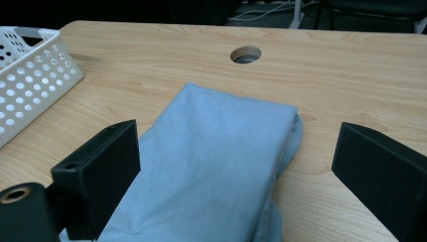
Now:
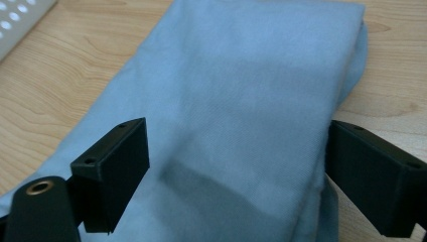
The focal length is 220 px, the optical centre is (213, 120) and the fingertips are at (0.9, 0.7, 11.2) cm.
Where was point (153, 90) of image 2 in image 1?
[168, 153]
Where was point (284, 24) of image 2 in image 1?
[250, 118]
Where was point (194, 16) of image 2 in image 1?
[196, 105]
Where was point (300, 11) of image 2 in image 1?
[260, 110]
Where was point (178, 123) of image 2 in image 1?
[186, 175]
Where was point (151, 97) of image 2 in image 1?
[167, 157]
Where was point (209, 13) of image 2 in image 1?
[206, 104]
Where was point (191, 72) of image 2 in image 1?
[195, 143]
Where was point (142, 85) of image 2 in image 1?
[160, 149]
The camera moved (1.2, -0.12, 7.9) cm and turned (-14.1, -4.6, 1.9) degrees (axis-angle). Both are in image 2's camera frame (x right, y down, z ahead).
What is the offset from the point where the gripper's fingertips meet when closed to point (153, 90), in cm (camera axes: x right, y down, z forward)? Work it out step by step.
Match in image 1: (168, 153)
Lens distortion: small
With the camera's turn undone = (168, 153) rotated by (14.1, 4.6, -1.9) degrees = (187, 100)
Parallax in x = 187 − 153 = 34 px
Pixels from centre = 187 − 213 = -26 px
Depth = (focal length × move right − pixels from centre × move ahead) ÷ parallax = (220 × 1.2 − (-26) × 7.9) ÷ 34 = (264 − (-205.4)) ÷ 34 = 469.4 ÷ 34 = 13.8 cm
Right of the camera = (x − centre x) × depth ÷ focal length = (153 − 213) × 13.8 ÷ 220 = -3.8 cm
Down from the camera = (y − centre y) × depth ÷ focal length = (90 − 120) × 13.8 ÷ 220 = -1.9 cm
Offset = (right, down, depth) − fingertips = (-3.8, -1.9, 13.8) − (0.9, 0.7, 11.2) = (-4.7, -2.6, 2.6) cm
Would the fingertips close on that exact spot? no
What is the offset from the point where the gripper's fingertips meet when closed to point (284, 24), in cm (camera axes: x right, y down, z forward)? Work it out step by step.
Match in image 1: (250, 118)
Lens distortion: small
With the camera's turn undone = (250, 118) rotated by (14.1, 4.6, -1.9) degrees = (269, 60)
Parallax in y = 60 − 24 = 36 px
Pixels from centre = 60 − 120 = -60 px
Depth = (focal length × move down − pixels from centre × move ahead) ÷ parallax = (220 × (-0.12) − (-60) × 7.9) ÷ 36 = (-26.4 − (-474)) ÷ 36 = 447.6 ÷ 36 = 12.4 cm
Right of the camera = (x − centre x) × depth ÷ focal length = (284 − 213) × 12.4 ÷ 220 = 4.0 cm
Down from the camera = (y − centre y) × depth ÷ focal length = (24 − 120) × 12.4 ÷ 220 = -5.4 cm
Offset = (right, down, depth) − fingertips = (4.0, -5.4, 12.4) − (0.9, 0.7, 11.2) = (3.1, -6.1, 1.2) cm
Would the fingertips close on that exact spot? no
